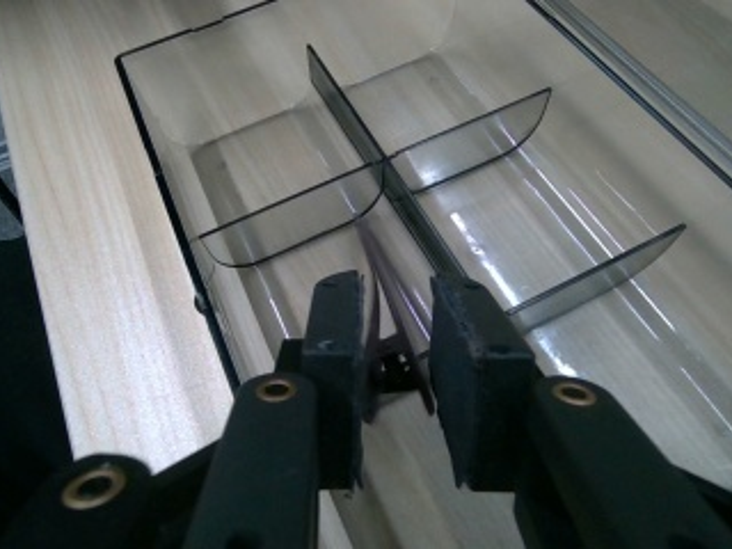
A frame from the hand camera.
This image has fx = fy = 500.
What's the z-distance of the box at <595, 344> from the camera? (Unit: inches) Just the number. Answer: 5.8
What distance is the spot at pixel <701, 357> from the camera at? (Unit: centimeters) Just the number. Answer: 14.4
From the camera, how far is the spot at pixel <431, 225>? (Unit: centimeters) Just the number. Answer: 16.2
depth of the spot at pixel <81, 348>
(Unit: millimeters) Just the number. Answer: 153
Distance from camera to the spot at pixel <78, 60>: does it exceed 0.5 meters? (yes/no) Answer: No
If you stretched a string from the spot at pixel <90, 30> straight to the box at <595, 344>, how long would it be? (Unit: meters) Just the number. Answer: 0.250
